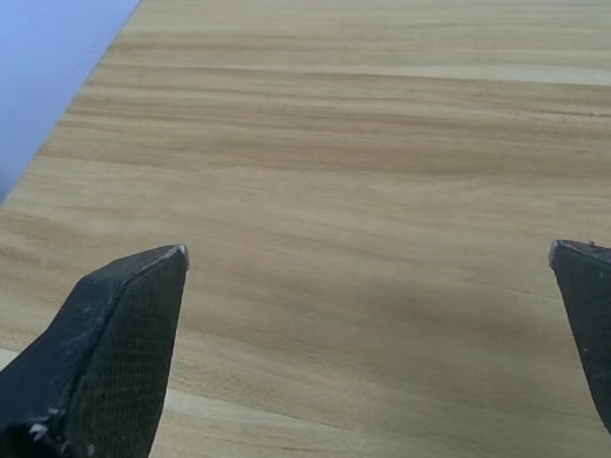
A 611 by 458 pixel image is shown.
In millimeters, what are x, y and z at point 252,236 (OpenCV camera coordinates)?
(-19, 3, 200)

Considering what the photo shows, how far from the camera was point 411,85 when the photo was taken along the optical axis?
240 mm

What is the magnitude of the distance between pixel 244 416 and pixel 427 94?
15.3cm

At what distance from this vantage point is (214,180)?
0.724 ft

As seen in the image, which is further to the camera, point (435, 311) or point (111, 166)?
point (111, 166)

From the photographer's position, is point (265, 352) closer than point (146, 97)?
Yes

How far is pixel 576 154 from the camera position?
0.20 metres

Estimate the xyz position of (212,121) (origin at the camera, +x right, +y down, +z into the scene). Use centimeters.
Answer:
(-4.2, -4.9, 24.7)

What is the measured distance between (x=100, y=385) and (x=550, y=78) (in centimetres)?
22.6

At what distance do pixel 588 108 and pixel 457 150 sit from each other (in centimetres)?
5.8

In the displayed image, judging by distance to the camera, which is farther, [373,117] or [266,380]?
[373,117]

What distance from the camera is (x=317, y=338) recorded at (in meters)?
0.17

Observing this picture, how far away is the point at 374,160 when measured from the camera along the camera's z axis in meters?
0.21

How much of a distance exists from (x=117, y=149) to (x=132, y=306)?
18.6cm

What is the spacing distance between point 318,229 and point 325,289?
0.03 meters

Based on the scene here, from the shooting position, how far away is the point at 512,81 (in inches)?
9.10

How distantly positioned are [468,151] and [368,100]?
0.176ft

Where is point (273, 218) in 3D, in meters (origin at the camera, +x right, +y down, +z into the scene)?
(-0.012, -0.004, 0.203)

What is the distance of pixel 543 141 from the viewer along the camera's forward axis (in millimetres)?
207

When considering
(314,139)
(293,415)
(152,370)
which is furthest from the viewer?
(314,139)

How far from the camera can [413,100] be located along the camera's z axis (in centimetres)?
23.3

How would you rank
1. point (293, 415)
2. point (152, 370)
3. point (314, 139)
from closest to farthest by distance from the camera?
1. point (152, 370)
2. point (293, 415)
3. point (314, 139)

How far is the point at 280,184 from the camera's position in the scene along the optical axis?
0.21 meters
